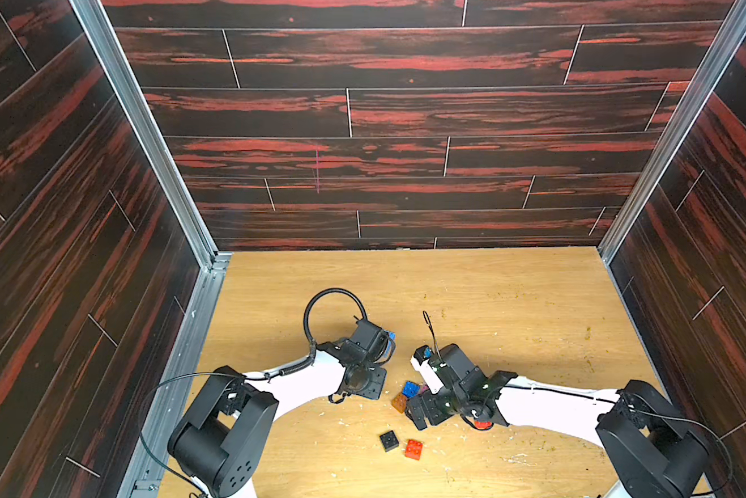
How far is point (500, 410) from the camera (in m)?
0.64
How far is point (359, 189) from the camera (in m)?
1.07
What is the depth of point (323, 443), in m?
0.89
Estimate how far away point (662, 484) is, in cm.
44.6
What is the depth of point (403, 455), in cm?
86.5
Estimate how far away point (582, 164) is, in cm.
102.4
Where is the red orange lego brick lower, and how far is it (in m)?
(413, 450), 0.857 m
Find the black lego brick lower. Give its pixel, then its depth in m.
(388, 439), 0.868 m
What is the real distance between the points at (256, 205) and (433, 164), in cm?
47.8
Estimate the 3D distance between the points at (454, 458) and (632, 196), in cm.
79.9
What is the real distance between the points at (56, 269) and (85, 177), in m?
0.19
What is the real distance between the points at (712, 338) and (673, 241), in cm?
25.1
